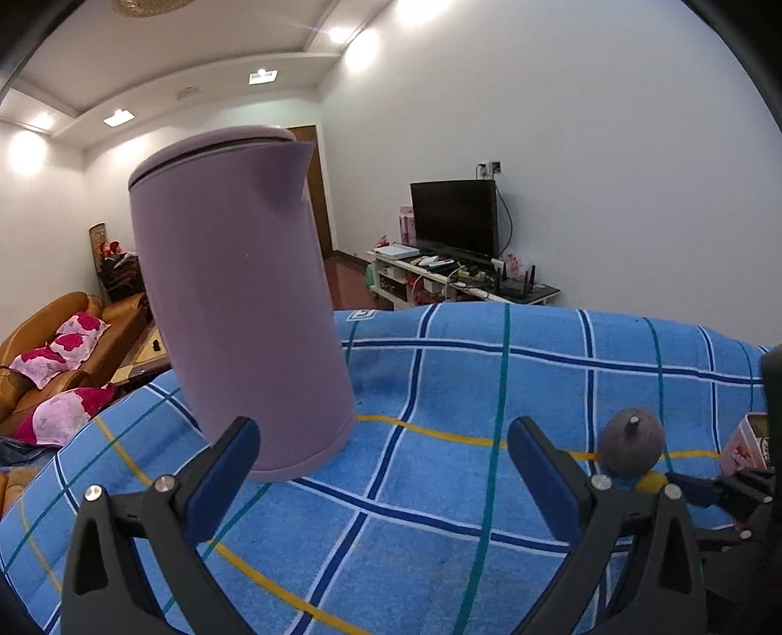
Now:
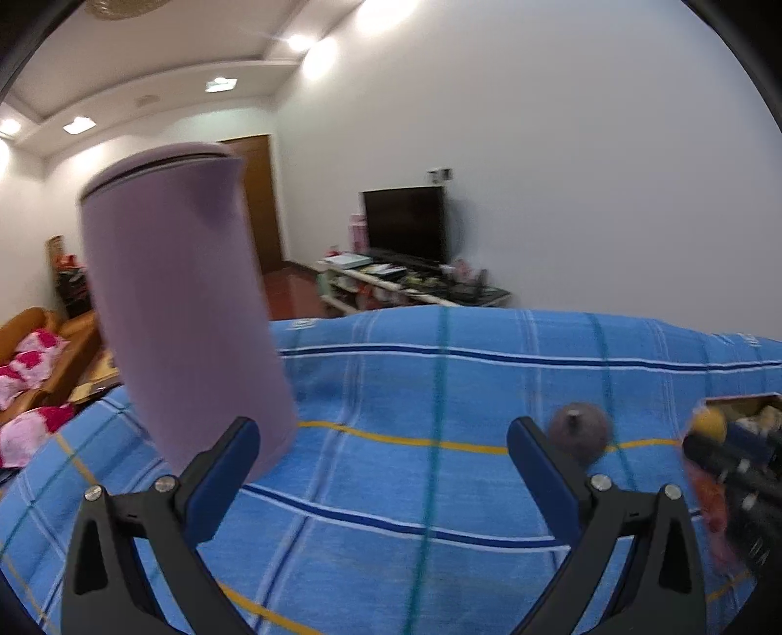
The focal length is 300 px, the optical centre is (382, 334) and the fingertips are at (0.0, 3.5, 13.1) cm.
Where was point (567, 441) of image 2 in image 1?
[622, 448]
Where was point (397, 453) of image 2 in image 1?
[457, 451]
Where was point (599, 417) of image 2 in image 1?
[654, 426]
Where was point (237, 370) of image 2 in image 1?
[300, 360]
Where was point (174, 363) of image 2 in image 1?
[232, 349]
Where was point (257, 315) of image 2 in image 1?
[322, 305]
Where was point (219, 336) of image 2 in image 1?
[283, 323]
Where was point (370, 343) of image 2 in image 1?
[429, 337]
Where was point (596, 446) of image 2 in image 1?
[650, 455]
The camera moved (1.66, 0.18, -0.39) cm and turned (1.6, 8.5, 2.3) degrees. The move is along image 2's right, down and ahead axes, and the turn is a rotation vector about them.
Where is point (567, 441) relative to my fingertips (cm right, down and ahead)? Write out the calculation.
Match in image 1: (622, 448)
Lens distortion: too large to triangulate
Estimated depth ~ 16.3 cm
Right of the camera ~ 12.3 cm
Down from the camera ~ 7.1 cm
Offset = (right, down, depth) - fingertips = (12.3, 7.1, 16.3) - (0.0, 3.5, 13.1) = (12.3, 3.6, 3.2) cm
Between the fingers? no
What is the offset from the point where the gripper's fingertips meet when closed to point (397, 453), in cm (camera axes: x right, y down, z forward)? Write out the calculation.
Match in image 1: (457, 451)
Lens distortion: too large to triangulate
Estimated depth ~ 20.9 cm
Right of the camera ~ 1.1 cm
Down from the camera ~ 8.8 cm
Offset = (right, down, depth) - fingertips = (1.1, 8.8, 20.9) - (0.0, 3.5, 13.1) = (1.1, 5.3, 7.8) cm
Between the fingers? no
